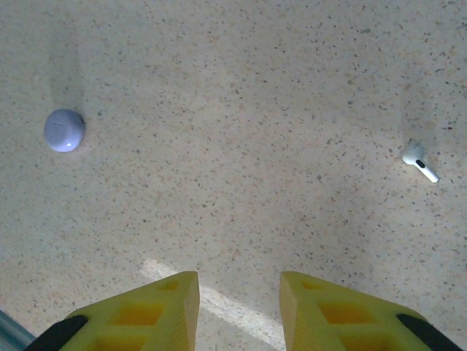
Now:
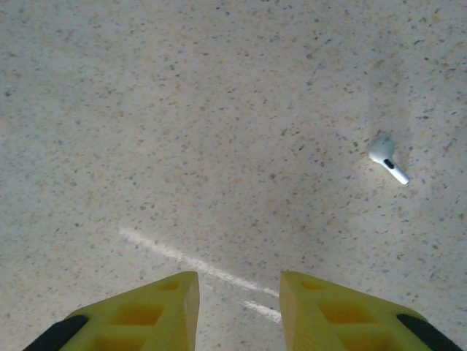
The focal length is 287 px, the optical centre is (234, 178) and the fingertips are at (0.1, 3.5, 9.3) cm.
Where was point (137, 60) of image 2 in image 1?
[209, 86]
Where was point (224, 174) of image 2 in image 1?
[277, 176]
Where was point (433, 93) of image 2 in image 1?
[454, 108]
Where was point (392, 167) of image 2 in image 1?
[423, 167]
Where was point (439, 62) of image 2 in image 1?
[458, 85]
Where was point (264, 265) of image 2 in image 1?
[311, 255]
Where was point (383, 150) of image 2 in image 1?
[414, 153]
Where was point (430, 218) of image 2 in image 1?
[460, 212]
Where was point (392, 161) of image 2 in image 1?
[423, 161]
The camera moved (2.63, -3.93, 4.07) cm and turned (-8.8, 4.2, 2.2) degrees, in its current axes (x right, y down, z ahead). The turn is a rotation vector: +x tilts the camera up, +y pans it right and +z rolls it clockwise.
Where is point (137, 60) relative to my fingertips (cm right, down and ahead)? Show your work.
In image 1: (209, 86)
Lens distortion: small
Without the rotation = (209, 86) rotated by (8.8, -4.2, -2.2) degrees = (181, 35)
Disparity in x = 181 - 137 = 44 px
Pixels from centre = 181 - 234 = -53 px
Depth = (focal length × move right - pixels from centre × move ahead) / disparity = (287 × 2.63 - (-53) × 4.07) / 44 = (754.81 - (-215.71)) / 44 = 970.52 / 44 = 22.1 cm
Right of the camera ≈ -7.6 cm
Down from the camera ≈ -9.2 cm
From the fingertips = (right, down, depth) - fingertips = (-7.6, -9.2, 22.1) - (0.1, 3.5, 9.3) = (-7.7, -12.7, 12.8) cm
Would the fingertips close on that exact spot? no
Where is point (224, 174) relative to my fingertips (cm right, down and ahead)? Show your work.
In image 1: (277, 176)
Lens distortion: small
Without the rotation = (277, 176) rotated by (8.8, -4.2, -2.2) degrees = (255, 130)
Disparity in y = 130 - 174 = -44 px
Pixels from centre = 130 - 178 = -48 px
Depth = (focal length × move down - pixels from centre × move ahead) / disparity = (287 × (-3.93) - (-48) × 4.07) / (-44) = (-1127.91 - (-195.36)) / (-44) = -932.55 / (-44) = 21.2 cm
Right of the camera = (x - centre x) × depth / focal length = (224 - 234) × 21.2 / 287 = -0.7 cm
Down from the camera = (y - centre y) × depth / focal length = (174 - 178) × 21.2 / 287 = -0.3 cm
From the fingertips = (right, down, depth) - fingertips = (-0.7, -0.3, 21.2) - (0.1, 3.5, 9.3) = (-0.8, -3.8, 11.9) cm
Would the fingertips close on that exact spot? no
